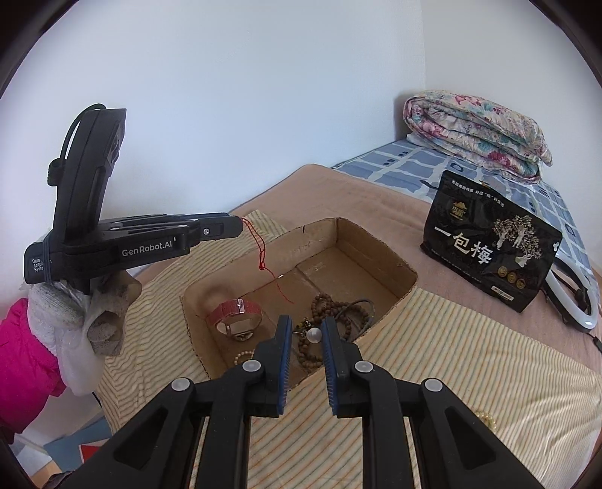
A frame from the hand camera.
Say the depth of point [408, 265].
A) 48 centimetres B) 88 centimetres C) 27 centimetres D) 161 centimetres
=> C
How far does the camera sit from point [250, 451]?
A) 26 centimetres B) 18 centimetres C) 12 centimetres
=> B
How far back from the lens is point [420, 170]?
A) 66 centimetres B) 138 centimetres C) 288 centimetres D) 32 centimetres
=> A
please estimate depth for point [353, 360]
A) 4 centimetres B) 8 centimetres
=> B
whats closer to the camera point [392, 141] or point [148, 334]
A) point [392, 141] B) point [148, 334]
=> B
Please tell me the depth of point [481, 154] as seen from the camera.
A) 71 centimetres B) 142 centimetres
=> A
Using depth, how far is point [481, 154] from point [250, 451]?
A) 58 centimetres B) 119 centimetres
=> B
